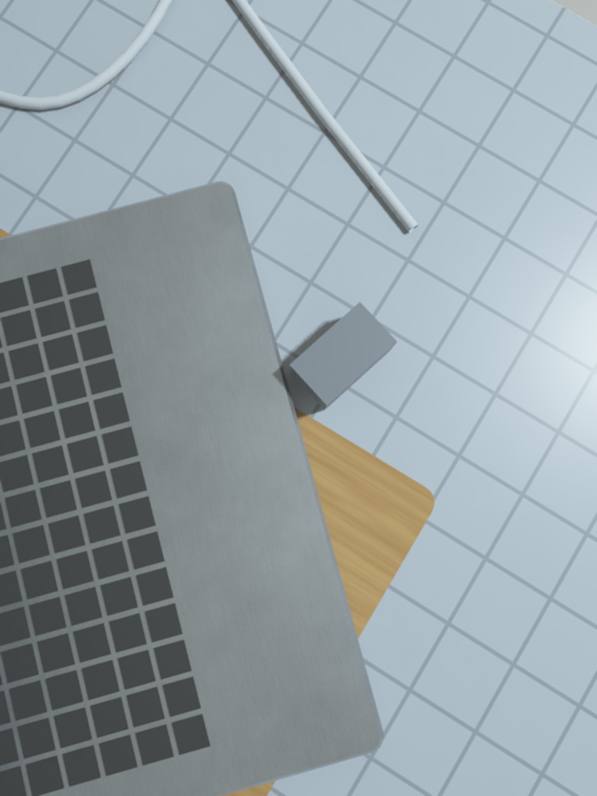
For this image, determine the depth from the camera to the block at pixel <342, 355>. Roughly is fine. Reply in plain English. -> Roughly 0.34 metres from the viewpoint.
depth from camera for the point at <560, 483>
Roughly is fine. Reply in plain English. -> Maybe 0.36 metres.
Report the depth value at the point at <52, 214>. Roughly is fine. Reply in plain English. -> About 0.37 metres.
